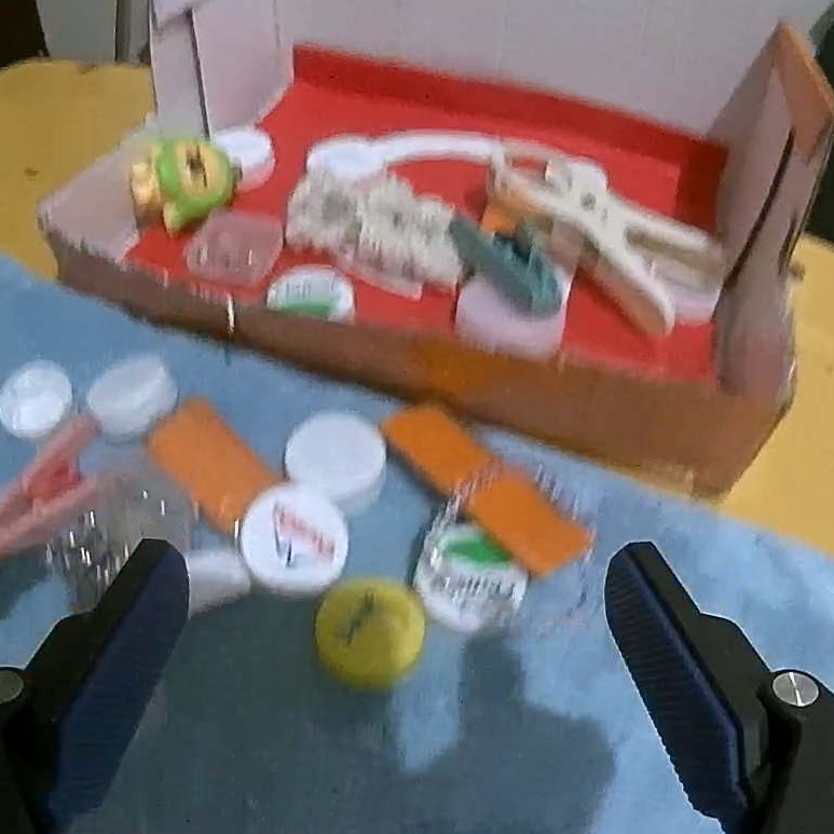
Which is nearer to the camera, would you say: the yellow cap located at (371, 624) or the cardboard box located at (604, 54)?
The yellow cap.
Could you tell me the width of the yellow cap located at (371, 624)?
~2.8 cm.
